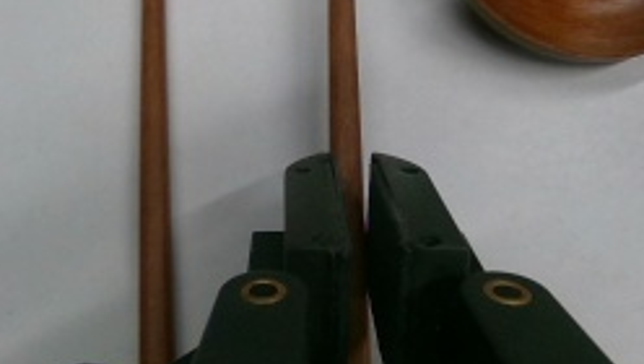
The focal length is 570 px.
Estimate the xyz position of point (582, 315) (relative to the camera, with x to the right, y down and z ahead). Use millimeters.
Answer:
(56, 29, 124)

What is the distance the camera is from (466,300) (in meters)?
0.070

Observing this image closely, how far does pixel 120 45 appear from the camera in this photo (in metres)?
0.139

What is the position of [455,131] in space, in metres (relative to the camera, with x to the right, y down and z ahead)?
(0.032, -0.012, 0.139)

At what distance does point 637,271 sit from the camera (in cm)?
12.9

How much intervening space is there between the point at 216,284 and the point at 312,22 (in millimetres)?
72

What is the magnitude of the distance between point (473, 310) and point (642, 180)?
93 mm

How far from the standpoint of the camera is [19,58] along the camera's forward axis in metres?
0.135

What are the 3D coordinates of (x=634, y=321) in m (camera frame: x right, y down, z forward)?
(0.068, 0.030, 0.125)

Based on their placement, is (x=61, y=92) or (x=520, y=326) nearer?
(x=520, y=326)

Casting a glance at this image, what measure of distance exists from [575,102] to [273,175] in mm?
79

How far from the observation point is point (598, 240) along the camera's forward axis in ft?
0.431

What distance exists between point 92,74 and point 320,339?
0.094 metres

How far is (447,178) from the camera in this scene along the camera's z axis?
134 mm

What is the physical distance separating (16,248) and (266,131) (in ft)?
0.197

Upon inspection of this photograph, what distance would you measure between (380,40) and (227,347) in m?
0.105

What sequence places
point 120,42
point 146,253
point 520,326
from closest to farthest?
point 520,326 < point 146,253 < point 120,42

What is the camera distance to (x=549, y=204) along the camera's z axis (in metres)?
0.133

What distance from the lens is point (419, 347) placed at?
7.9 centimetres

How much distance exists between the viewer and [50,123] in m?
0.129

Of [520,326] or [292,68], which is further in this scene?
[292,68]

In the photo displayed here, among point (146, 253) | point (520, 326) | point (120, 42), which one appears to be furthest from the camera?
point (120, 42)

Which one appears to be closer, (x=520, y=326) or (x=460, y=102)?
(x=520, y=326)
